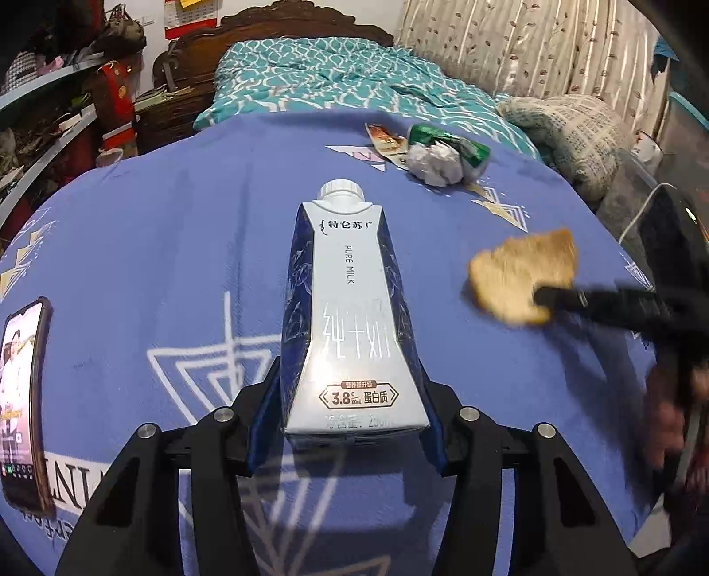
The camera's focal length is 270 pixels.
The crushed green can at [465, 149] has a depth from the camera of 10.0 in.
Between the milk carton at [350, 310] and the wrapper at [386, 142], the nearer to the camera turns out to be the milk carton.
Looking through the camera, the blue cloth at [177, 248] is about 6.8 in away.
Looking at the point at [397, 276] and the point at [142, 281], what sits nearer the lens is the point at [397, 276].
In terms of distance to the camera, between the point at [163, 360] and the point at [426, 199] the larger belongs to the point at [426, 199].
The distance between the lens and the point at [159, 389] is 4.3 in.
The straight-line distance between the milk carton at [350, 310] and the wrapper at [386, 142] is 13.3 in.
